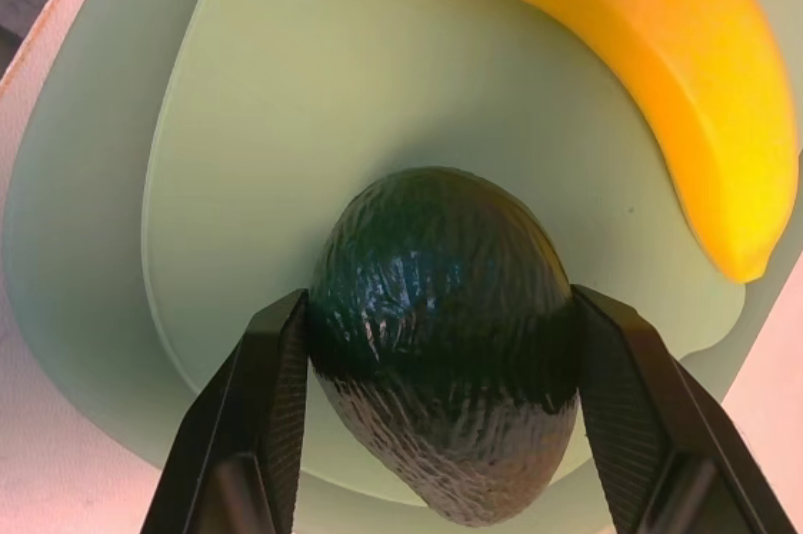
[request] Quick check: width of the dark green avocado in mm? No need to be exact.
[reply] 68 mm
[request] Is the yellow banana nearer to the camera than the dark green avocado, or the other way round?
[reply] the dark green avocado
